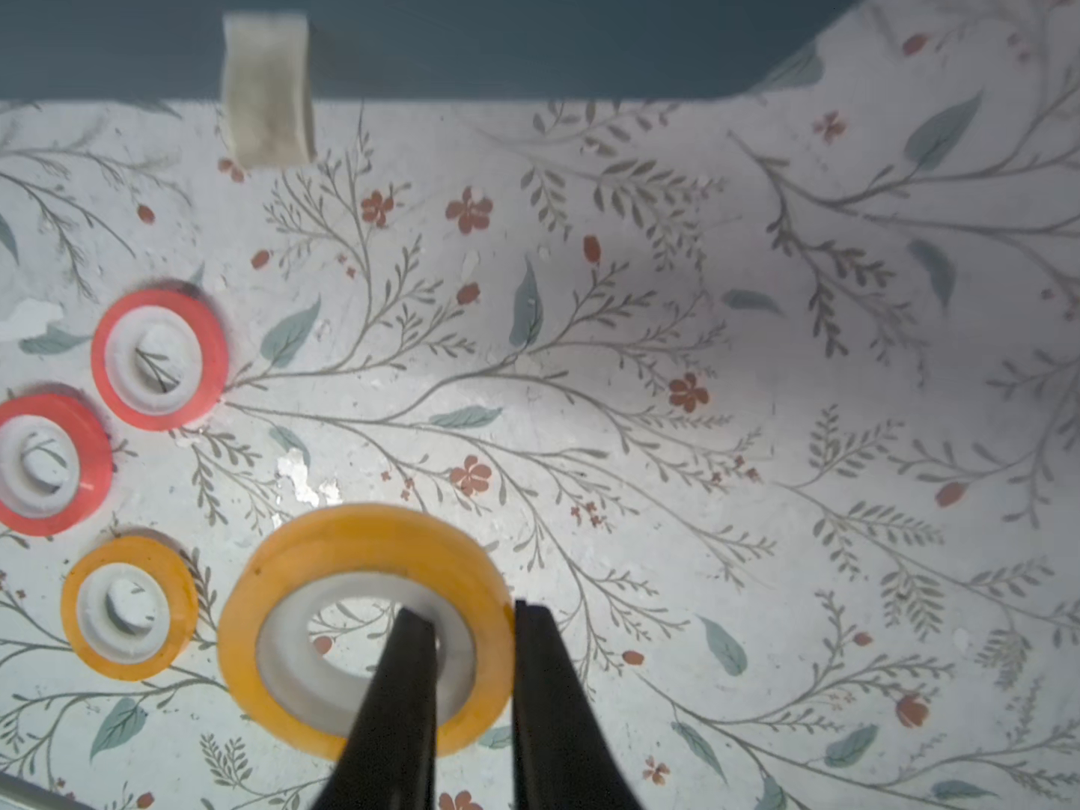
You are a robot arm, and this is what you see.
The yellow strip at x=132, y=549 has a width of 5.6 cm.
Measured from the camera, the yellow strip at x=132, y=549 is 20.7 cm away.
